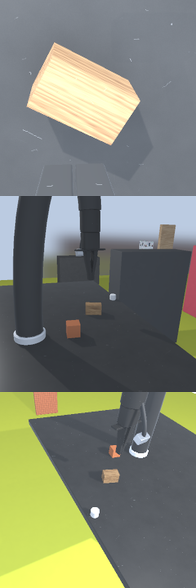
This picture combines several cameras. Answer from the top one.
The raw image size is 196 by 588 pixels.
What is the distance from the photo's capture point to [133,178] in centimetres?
26.2

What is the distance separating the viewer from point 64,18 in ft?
0.675

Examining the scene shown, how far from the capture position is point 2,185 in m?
0.252

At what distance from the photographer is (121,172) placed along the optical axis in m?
0.258

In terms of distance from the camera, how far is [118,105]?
192 mm

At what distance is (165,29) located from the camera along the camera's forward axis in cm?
21.6

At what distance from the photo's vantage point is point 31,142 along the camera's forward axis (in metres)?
0.239

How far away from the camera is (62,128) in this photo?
0.778ft
